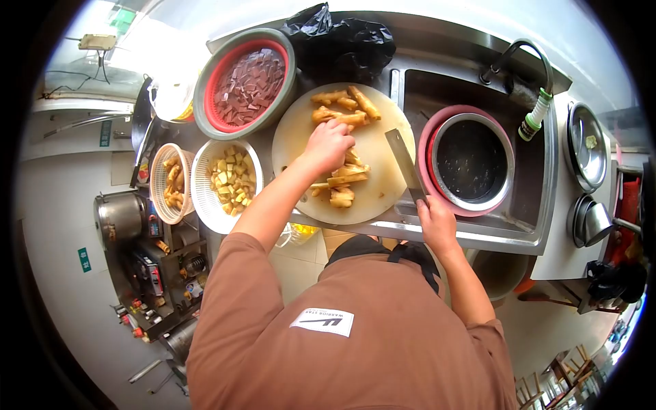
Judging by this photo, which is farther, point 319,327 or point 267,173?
point 267,173

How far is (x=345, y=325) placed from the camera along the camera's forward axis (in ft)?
0.740

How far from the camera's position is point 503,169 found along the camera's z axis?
54.0 cm

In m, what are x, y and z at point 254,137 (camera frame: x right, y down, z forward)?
(-0.215, -0.194, 0.512)

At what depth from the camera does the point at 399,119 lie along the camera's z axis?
1.560 feet

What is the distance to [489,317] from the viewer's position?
292 millimetres

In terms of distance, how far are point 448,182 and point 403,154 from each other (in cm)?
31.2

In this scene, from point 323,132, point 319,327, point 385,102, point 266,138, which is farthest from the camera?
point 266,138

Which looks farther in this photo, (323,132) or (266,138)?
(266,138)

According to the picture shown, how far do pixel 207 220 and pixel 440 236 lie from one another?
61.2cm

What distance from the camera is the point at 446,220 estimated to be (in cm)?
36.7

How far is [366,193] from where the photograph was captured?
1.697 ft

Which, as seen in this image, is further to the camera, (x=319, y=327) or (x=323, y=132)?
(x=323, y=132)

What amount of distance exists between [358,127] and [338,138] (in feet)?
0.343

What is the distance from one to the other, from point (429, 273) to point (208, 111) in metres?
0.791

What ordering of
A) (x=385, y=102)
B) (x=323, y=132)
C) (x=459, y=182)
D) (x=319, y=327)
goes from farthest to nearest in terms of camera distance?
(x=459, y=182)
(x=385, y=102)
(x=323, y=132)
(x=319, y=327)

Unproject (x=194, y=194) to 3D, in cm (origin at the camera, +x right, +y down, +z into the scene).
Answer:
(-43.3, -5.0, 55.0)

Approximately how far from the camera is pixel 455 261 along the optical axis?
13.54 inches

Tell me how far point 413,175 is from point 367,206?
0.489 feet

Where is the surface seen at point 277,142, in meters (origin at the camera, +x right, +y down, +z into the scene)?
(-0.153, -0.181, 0.531)

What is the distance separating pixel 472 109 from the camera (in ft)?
1.642

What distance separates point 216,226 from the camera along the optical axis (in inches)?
21.76

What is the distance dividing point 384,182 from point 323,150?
0.187 metres
